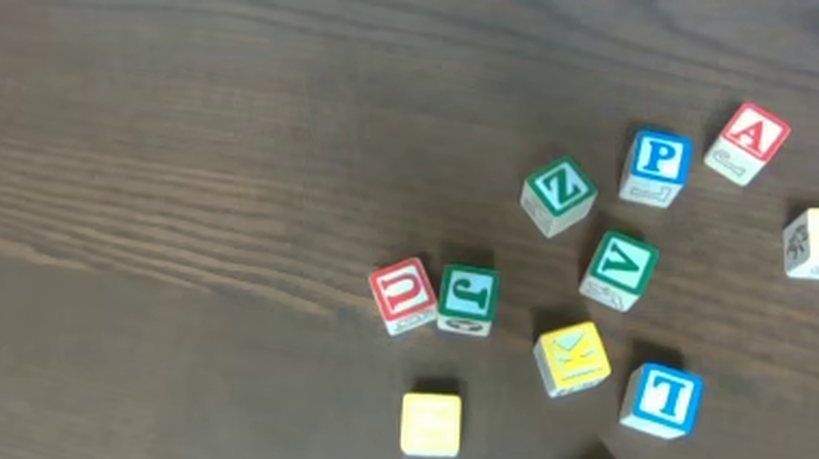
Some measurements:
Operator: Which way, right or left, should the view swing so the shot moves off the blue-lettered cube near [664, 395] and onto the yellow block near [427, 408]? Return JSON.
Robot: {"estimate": "left"}
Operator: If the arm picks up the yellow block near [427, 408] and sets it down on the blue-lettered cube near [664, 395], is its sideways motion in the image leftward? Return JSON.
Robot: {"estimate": "no"}
